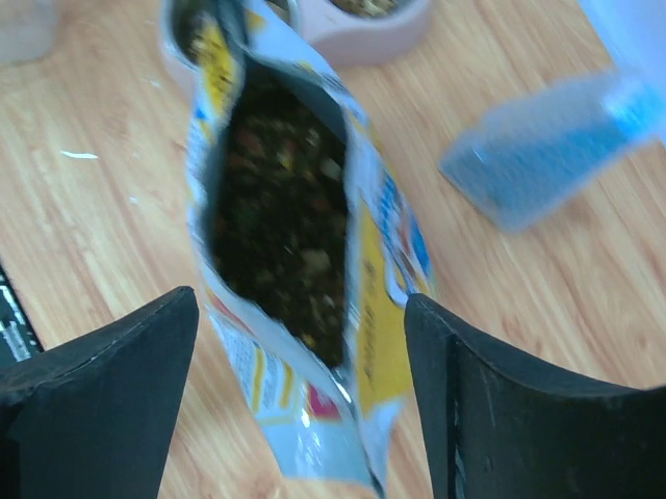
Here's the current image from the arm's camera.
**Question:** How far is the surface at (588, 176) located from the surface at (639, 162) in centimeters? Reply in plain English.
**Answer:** About 24.7 centimetres apart.

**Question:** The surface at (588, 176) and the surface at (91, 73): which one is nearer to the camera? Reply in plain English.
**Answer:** That would be the surface at (588, 176).

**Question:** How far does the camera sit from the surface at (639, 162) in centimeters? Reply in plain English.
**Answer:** 53.2 centimetres.

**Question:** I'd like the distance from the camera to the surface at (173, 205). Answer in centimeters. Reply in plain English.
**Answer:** I'd estimate 45.0 centimetres.

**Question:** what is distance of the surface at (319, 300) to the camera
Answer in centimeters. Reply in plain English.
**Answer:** Roughly 32.5 centimetres from the viewpoint.

